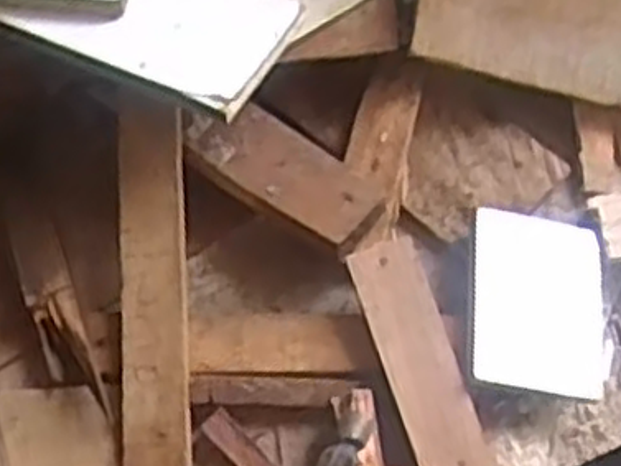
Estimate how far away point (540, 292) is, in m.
0.788
